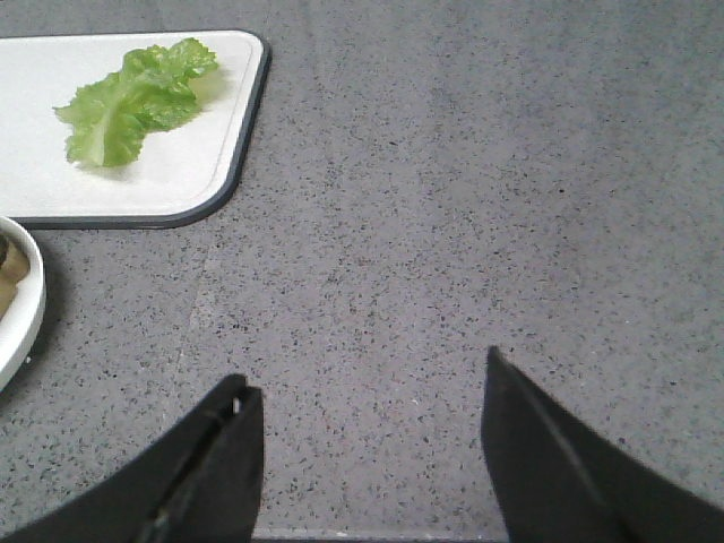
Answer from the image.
The lateral and vertical move bringing the gripper in line with the lettuce is 17.7 cm left and 3.3 cm up.
The plate at (20, 321) is located 29.0 cm from the end effector's fingertips.
The picture puts the lettuce at a depth of 44.4 cm.
